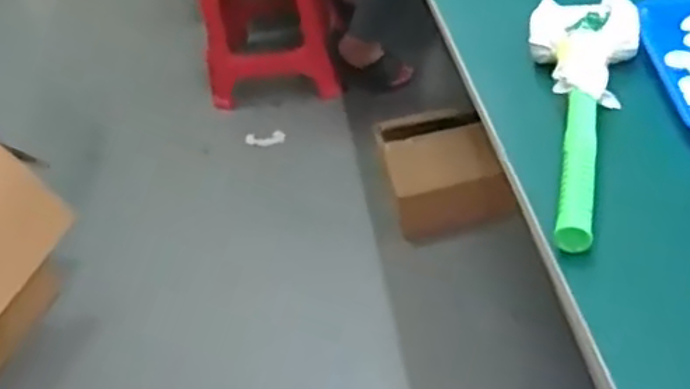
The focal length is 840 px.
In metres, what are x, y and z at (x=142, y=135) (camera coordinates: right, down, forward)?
(-0.493, -0.151, 2.147)

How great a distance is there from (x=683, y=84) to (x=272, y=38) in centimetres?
148.6

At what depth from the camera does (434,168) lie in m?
1.615

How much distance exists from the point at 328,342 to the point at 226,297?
27.4 centimetres

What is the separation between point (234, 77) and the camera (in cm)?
214.2

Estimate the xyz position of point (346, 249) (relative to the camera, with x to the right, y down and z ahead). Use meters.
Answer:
(0.009, 0.138, 2.159)

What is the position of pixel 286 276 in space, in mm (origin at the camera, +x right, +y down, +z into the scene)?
(-140, 202, 2148)

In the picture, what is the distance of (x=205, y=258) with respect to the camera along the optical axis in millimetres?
2100

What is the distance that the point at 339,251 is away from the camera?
2161 millimetres

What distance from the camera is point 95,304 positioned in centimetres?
198.9

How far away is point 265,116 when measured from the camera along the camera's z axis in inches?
85.17

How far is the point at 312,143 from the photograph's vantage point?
2.173m

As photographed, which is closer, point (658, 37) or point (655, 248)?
point (655, 248)

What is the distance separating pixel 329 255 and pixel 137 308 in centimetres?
46.6

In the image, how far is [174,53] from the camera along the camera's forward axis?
2399mm

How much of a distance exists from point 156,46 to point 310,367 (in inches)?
39.09

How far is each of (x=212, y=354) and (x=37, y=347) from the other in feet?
1.330

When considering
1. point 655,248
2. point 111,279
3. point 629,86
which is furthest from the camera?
point 111,279

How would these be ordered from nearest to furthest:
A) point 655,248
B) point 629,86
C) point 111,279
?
1. point 655,248
2. point 629,86
3. point 111,279

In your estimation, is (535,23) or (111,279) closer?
(535,23)

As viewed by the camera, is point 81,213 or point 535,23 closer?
point 535,23

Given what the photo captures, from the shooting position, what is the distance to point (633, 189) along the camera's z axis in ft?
2.325

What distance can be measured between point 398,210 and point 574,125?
0.900 m
